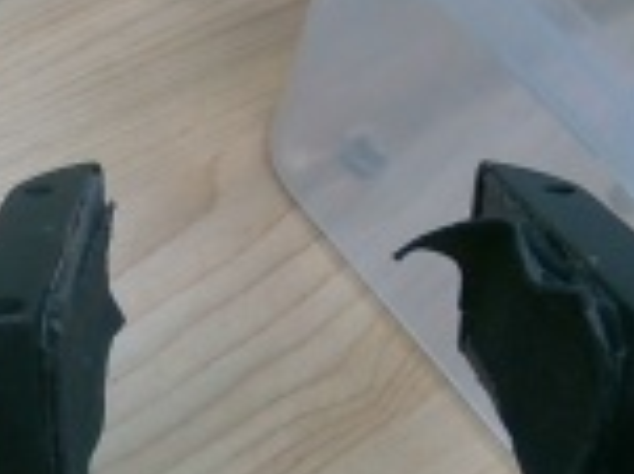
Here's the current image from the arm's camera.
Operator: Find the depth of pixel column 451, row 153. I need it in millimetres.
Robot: About 196 millimetres.
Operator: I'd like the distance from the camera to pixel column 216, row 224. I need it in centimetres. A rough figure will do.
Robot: The depth is 24 centimetres.
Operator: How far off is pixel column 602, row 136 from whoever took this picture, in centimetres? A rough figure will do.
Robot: About 16 centimetres.
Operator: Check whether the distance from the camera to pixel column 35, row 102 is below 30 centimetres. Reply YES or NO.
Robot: YES
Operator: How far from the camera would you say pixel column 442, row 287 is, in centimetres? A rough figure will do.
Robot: Around 24 centimetres.
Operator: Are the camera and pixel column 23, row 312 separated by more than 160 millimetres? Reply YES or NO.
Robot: NO
